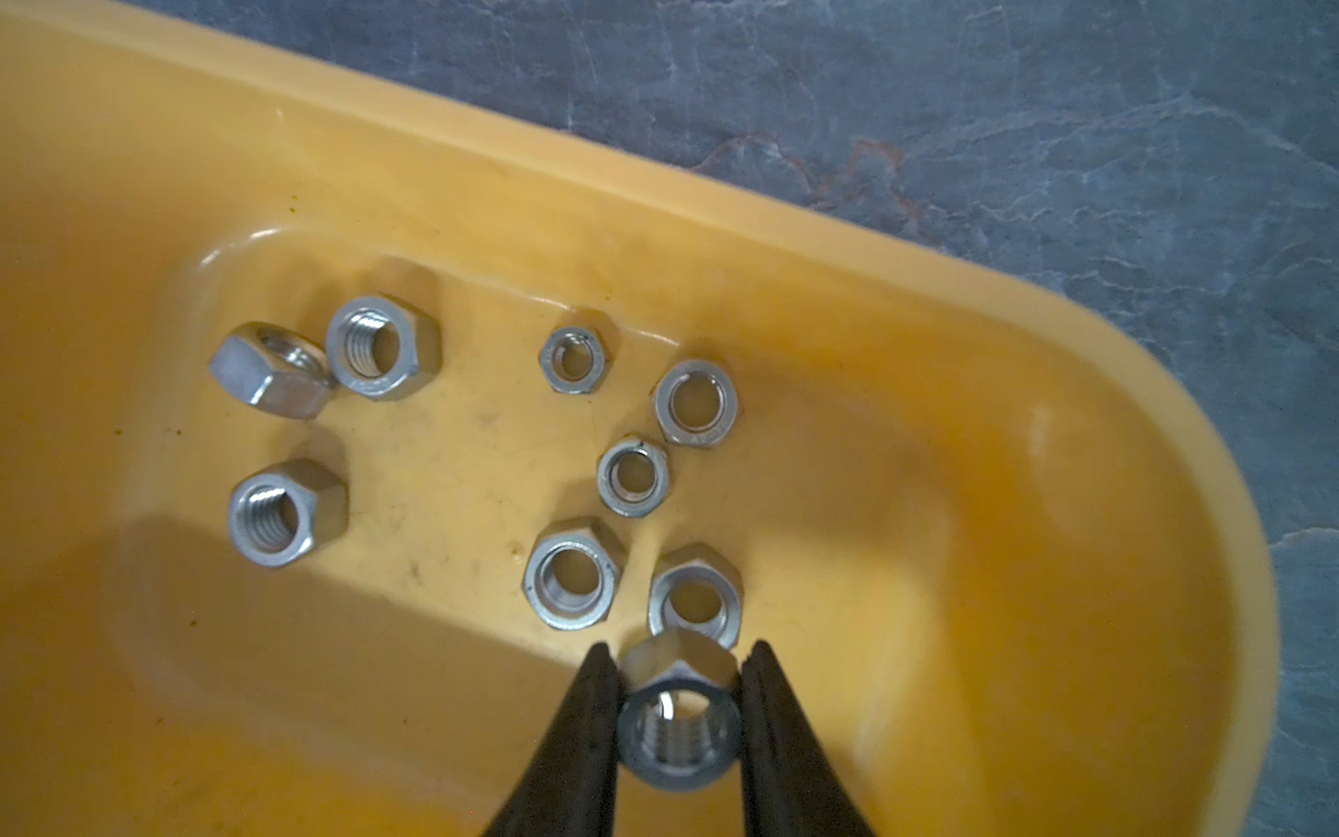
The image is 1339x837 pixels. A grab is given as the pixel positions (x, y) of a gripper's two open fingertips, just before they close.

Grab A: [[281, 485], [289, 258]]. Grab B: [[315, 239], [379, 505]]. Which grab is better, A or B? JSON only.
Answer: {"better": "A", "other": "slips"}

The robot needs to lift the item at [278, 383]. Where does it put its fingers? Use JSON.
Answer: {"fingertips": [[225, 287], [480, 432]]}

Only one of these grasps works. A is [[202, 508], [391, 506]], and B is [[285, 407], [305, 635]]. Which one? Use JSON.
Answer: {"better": "A", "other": "blocked"}

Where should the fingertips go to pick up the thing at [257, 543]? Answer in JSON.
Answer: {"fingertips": [[244, 430], [342, 596]]}

